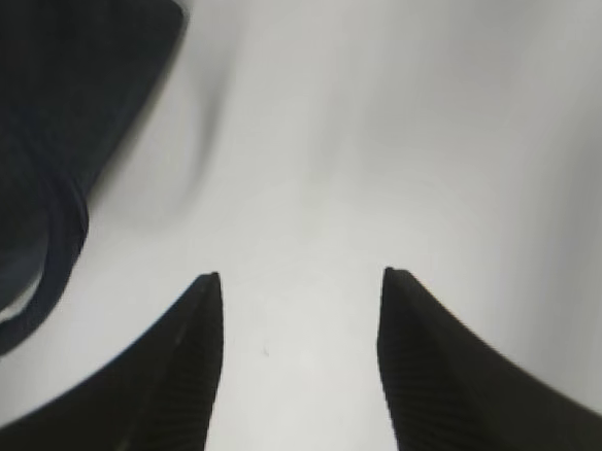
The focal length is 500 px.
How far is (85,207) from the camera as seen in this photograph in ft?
1.045

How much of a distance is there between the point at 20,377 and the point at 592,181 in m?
0.375

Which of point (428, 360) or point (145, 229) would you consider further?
point (145, 229)

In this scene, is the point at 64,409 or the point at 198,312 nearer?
the point at 64,409

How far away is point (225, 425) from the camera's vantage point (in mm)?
324

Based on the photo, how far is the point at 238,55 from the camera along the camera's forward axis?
0.994 ft

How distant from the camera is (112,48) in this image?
0.282 metres

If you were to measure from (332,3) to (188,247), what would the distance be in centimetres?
17.1

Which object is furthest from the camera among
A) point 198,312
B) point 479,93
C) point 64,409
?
point 479,93

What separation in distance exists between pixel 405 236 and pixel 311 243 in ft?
0.182

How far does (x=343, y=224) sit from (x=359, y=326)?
61 mm

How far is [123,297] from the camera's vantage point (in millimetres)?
330

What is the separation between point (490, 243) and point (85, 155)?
237 millimetres

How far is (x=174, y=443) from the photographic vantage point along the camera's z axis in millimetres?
82

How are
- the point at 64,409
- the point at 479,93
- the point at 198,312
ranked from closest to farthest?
the point at 64,409 → the point at 198,312 → the point at 479,93

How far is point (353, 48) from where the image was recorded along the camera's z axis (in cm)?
29.0

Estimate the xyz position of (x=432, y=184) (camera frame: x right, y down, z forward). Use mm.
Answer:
(75, -23, 289)

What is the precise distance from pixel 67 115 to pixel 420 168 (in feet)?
0.652

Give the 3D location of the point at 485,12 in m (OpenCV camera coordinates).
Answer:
(0.101, -0.117, 0.275)

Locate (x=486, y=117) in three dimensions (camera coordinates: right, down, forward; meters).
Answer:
(0.103, -0.060, 0.280)

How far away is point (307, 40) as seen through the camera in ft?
0.967

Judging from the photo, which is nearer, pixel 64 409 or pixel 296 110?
pixel 64 409

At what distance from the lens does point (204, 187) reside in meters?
0.314
